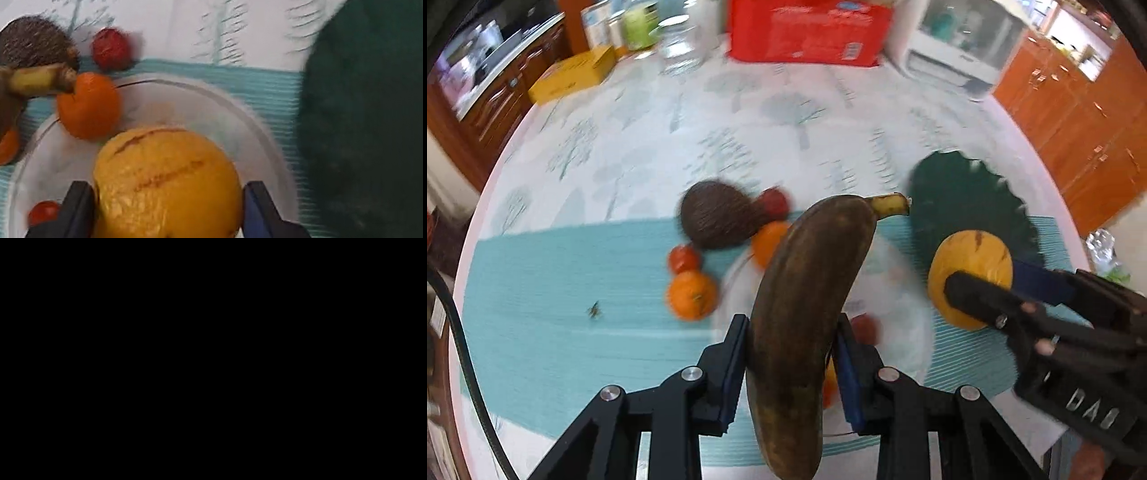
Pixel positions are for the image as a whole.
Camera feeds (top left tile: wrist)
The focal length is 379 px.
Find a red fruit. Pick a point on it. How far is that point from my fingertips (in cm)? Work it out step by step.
Where the fingertips would meet: at (170, 195), depth ~ 12.9 cm
Red fruit: at (112, 48), depth ~ 27.1 cm
Forward = object depth - fingertip depth = 27.1 - 12.9 = 14.2 cm
Right of the fingertips ~ -4.1 cm
Down from the fingertips ~ -6.8 cm
Straight-line distance = sqrt(forward**2 + right**2 + down**2) = sqrt(14.2**2 + (-4.1)**2 + (-6.8)**2) = 16.3 cm
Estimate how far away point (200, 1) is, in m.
0.303
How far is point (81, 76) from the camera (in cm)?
25.0
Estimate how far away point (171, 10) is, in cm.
30.4
